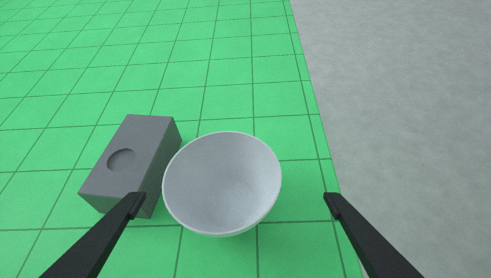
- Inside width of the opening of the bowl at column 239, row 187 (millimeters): 81 millimetres
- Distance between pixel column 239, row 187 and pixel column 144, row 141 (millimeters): 91 millimetres
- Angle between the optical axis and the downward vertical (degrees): 41 deg
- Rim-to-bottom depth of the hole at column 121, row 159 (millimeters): 3 millimetres
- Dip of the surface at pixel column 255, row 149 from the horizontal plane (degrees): 72 deg
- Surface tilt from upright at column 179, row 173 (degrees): 21 deg
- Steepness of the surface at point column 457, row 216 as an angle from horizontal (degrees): 0 deg
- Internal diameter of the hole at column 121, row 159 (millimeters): 23 millimetres
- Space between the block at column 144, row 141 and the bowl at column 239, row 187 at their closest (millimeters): 22 millimetres
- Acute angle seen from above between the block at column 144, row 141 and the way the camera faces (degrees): 14 deg
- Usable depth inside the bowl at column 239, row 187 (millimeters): 41 millimetres
